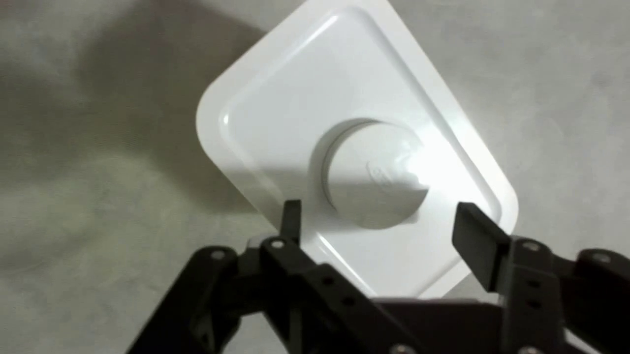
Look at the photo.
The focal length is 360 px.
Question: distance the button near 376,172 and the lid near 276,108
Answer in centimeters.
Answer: That's roughly 5.3 centimeters.

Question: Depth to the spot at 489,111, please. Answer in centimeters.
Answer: Looks like 35.4 centimeters.

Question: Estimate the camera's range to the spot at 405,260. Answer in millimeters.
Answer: That's 189 millimeters.

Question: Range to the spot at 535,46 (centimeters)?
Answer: 34.7 centimeters from the camera.

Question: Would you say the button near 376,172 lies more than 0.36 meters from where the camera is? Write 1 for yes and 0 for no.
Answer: 0

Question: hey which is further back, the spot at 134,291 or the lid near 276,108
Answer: My answer is the spot at 134,291.

